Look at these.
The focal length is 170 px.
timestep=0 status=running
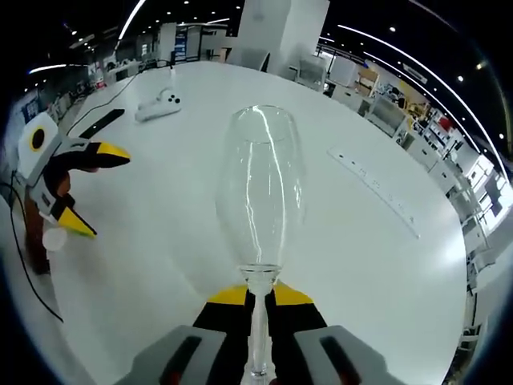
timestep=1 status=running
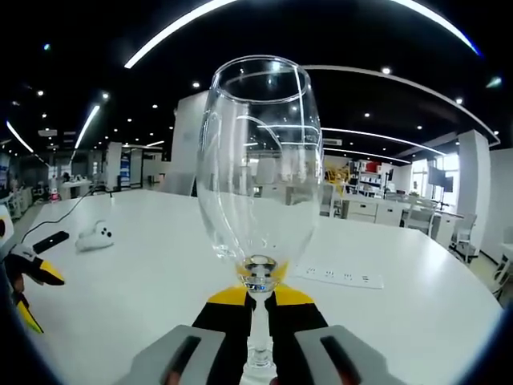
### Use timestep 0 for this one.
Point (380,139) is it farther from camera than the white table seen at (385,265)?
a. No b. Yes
b

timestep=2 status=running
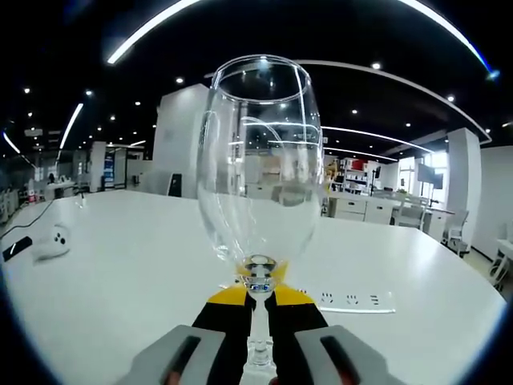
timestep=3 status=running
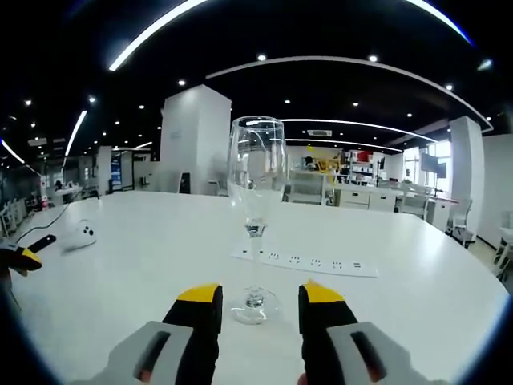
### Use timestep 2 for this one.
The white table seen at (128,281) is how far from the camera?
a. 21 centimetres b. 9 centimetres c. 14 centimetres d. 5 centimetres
a

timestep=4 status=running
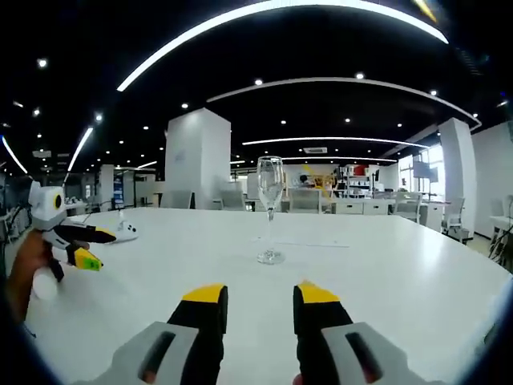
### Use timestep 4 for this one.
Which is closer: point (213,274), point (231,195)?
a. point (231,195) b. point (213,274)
b

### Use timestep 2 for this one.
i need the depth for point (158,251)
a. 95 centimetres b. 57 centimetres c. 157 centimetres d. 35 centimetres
d

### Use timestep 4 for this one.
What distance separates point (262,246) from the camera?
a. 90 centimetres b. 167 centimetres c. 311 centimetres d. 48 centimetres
d

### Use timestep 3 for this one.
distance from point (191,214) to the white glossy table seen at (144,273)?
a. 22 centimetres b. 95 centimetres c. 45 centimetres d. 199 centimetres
c

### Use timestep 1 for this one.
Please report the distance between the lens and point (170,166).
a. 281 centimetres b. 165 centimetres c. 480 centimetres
a

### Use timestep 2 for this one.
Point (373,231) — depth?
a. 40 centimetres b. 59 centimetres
b

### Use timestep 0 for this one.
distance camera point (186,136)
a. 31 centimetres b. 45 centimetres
a

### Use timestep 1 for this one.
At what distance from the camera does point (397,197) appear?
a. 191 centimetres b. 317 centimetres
b

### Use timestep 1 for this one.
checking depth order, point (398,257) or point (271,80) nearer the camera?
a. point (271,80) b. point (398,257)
a

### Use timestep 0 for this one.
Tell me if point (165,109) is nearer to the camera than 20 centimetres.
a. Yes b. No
b

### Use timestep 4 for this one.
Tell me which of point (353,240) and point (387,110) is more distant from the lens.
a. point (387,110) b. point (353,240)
a

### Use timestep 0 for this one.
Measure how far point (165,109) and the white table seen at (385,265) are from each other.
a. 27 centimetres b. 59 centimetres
b

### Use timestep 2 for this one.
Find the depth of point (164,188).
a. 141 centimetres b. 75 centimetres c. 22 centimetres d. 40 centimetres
a

